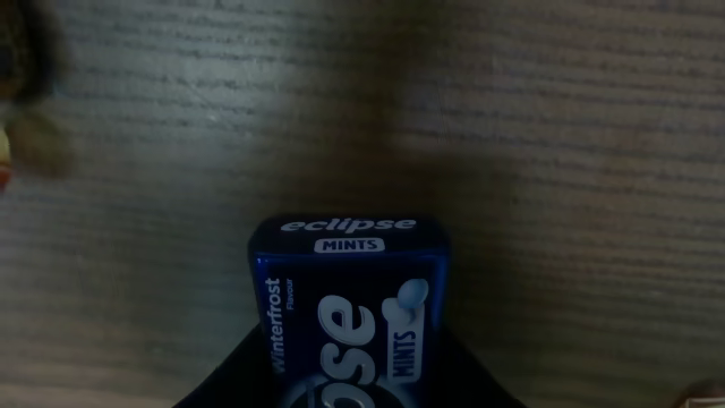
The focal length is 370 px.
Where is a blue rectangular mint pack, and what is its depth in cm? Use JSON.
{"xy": [351, 272], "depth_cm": 6.4}
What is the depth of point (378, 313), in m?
0.066
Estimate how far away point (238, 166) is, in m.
0.085
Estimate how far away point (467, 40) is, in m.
0.078
